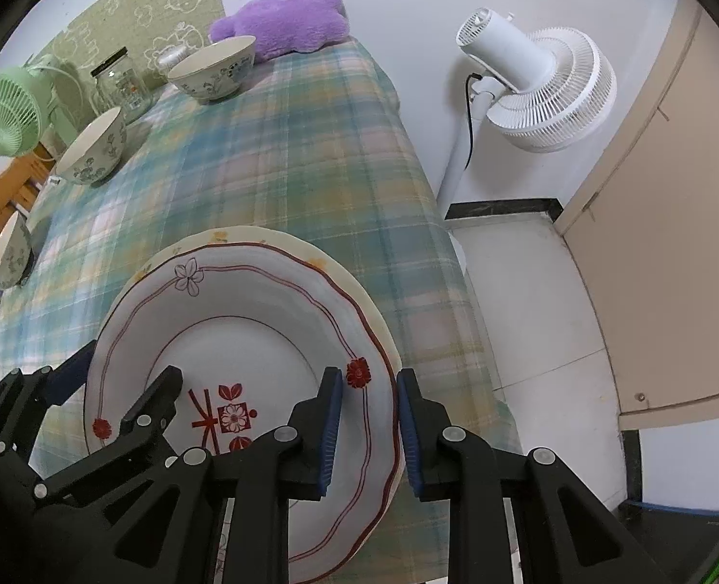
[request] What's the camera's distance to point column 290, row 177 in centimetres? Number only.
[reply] 23.7
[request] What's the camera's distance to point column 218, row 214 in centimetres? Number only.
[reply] 22.7
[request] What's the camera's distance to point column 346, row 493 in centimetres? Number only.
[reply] 9.7
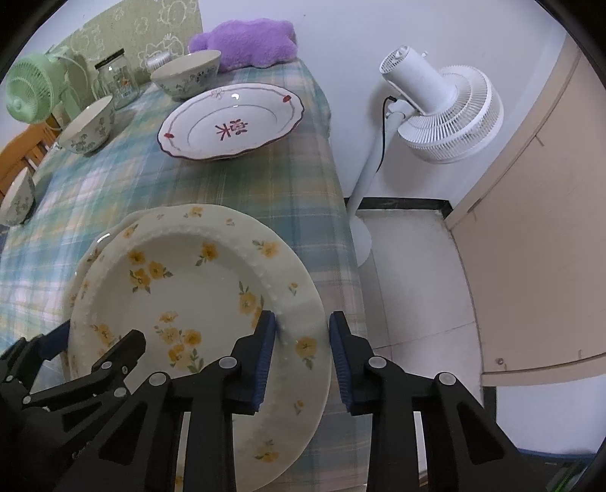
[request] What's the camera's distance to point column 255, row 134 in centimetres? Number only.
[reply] 24.6
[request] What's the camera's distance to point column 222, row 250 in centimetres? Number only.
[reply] 13.6
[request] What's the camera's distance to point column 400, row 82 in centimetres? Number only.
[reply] 33.4
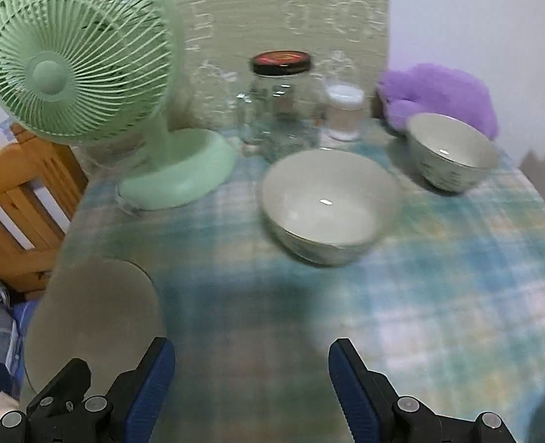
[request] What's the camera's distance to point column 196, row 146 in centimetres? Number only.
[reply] 41.7
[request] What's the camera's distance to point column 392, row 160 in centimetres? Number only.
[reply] 40.0
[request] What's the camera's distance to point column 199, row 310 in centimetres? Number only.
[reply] 26.1
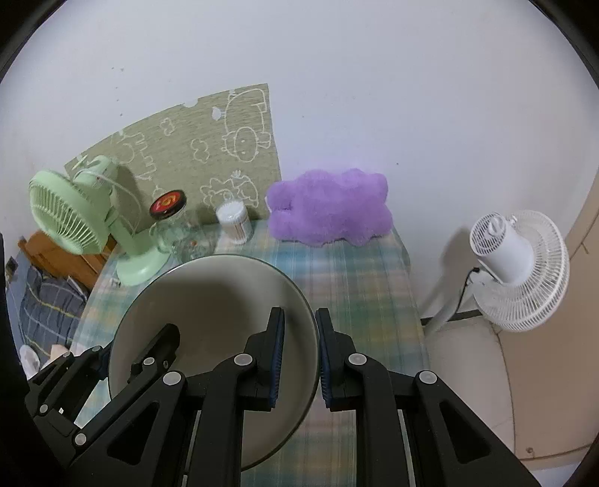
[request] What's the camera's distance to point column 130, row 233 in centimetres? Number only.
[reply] 42.4
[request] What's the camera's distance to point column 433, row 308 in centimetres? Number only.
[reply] 84.2
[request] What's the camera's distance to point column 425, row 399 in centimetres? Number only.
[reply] 5.5
